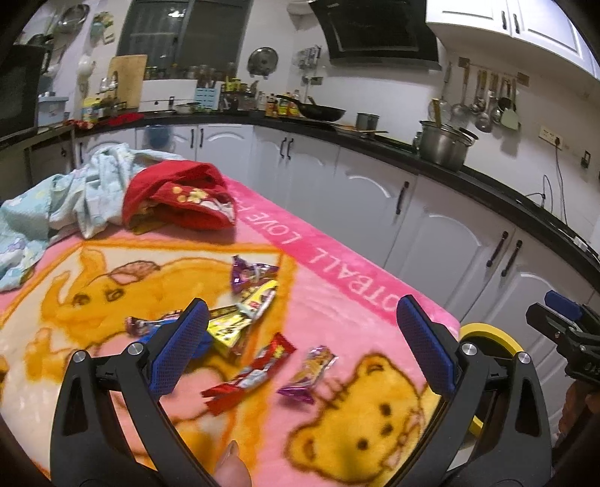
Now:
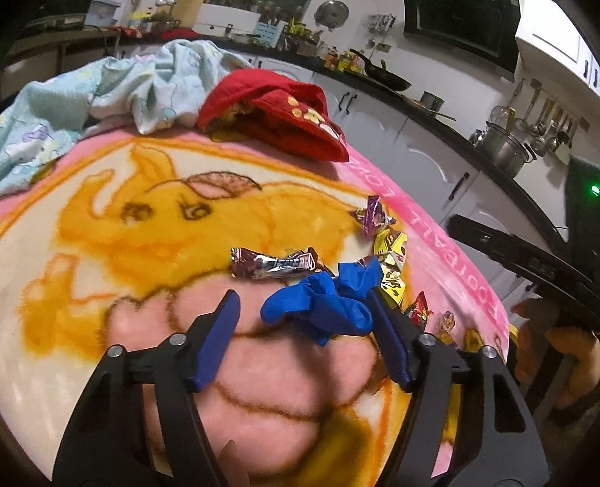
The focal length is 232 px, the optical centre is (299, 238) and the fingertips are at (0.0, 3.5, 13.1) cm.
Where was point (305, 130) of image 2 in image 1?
[192, 210]
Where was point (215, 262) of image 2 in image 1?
[120, 327]
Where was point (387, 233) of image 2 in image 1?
[258, 283]
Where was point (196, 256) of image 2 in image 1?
[110, 324]
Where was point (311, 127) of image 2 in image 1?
[195, 207]
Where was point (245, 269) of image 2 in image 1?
[133, 329]
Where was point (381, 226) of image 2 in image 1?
[252, 279]
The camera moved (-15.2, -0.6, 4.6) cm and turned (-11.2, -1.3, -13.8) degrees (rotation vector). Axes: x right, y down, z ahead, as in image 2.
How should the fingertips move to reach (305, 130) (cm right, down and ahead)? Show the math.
Same point in image 1: (192, 210)
Lens distortion: too large to triangulate
Estimated depth ≈ 30.2 cm
Right of the camera ≈ 0.8 cm
Down from the camera ≈ -15.2 cm
Offset = (right, down, depth) - fingertips = (0.8, -15.2, 30.2) - (0.0, 3.5, 13.1) = (0.8, -18.7, 17.1) cm
Between the fingers? no
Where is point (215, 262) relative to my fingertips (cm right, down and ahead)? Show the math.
Same point in image 1: (120, 327)
Lens distortion: too large to triangulate
Estimated depth ≈ 16.1 cm
Right of the camera ≈ -6.1 cm
Down from the camera ≈ 1.7 cm
Offset = (right, down, depth) - fingertips = (-6.1, 1.7, 16.1) - (0.0, 3.5, 13.1) = (-6.1, -1.8, 3.0) cm
Between the fingers? no
